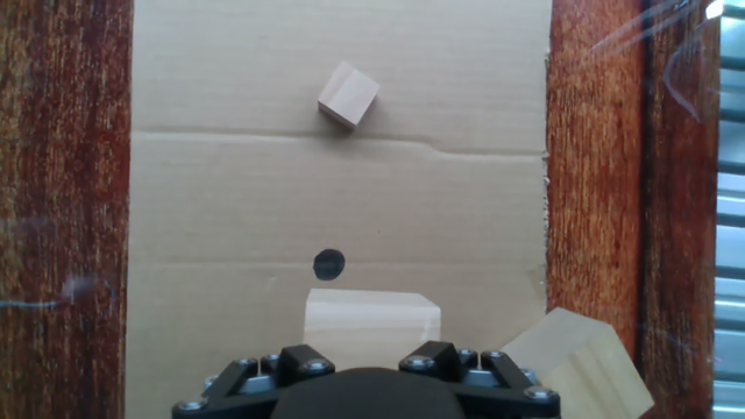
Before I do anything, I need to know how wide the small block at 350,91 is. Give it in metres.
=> Approximately 0.029 metres.
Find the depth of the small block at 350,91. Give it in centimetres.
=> Approximately 33.4 centimetres.
